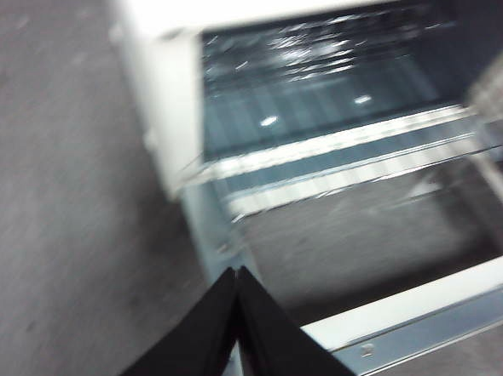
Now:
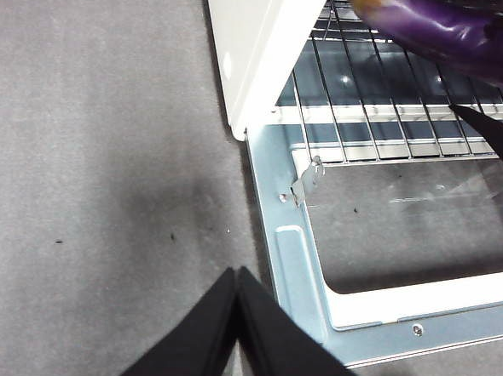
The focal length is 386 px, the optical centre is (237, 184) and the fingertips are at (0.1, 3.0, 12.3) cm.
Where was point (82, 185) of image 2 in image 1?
[44, 269]
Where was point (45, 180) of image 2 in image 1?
[11, 271]
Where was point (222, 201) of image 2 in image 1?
[176, 258]
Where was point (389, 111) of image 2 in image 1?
[322, 143]
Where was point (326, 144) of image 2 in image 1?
[261, 187]
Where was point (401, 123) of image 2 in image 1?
[337, 151]
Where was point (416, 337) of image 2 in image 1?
[367, 357]
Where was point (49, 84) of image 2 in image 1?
[2, 184]
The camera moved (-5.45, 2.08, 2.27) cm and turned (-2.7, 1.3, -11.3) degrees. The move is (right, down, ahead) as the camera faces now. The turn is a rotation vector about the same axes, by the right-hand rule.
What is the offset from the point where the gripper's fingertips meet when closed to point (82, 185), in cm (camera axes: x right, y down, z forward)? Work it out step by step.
Same point in image 1: (44, 269)
Lens distortion: small
Without the rotation = (44, 269) rotated by (2.7, -1.3, 11.3) degrees = (23, 211)
Disparity in x = 23 − 82 = -59 px
Pixels from centre = 23 − 237 = -214 px
Depth = (focal length × move right − pixels from centre × move ahead) / disparity = (386 × (-5.45) − (-214) × 2.27) / (-59) = (-2103.7 − (-485.78)) / (-59) = -1617.92 / (-59) = 27.4 cm
Right of the camera = (x − centre x) × depth / focal length = (82 − 237) × 27.4 / 386 = -11.0 cm
Down from the camera = (y − centre y) × depth / focal length = (185 − 184) × 27.4 / 386 = 0.1 cm
From the fingertips = (right, down, depth) − fingertips = (-11.0, 0.1, 27.4) − (0.1, 3.0, 12.3) = (-11.1, -2.9, 15.1) cm
Between the fingers? no
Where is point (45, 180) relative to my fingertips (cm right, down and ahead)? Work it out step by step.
Same point in image 1: (11, 271)
Lens distortion: small
Without the rotation = (11, 271) rotated by (2.7, -1.3, 11.3) degrees = (-10, 206)
Disparity in x = -10 − 45 = -55 px
Pixels from centre = -10 − 237 = -247 px
Depth = (focal length × move right − pixels from centre × move ahead) / disparity = (386 × (-5.45) − (-247) × 2.27) / (-55) = (-2103.7 − (-560.69)) / (-55) = -1543.01 / (-55) = 28.1 cm
Right of the camera = (x − centre x) × depth / focal length = (45 − 237) × 28.1 / 386 = -14.0 cm
Down from the camera = (y − centre y) × depth / focal length = (180 − 184) × 28.1 / 386 = -0.3 cm
From the fingertips = (right, down, depth) − fingertips = (-14.0, -0.3, 28.1) − (0.1, 3.0, 12.3) = (-14.1, -3.3, 15.8) cm
Between the fingers? no
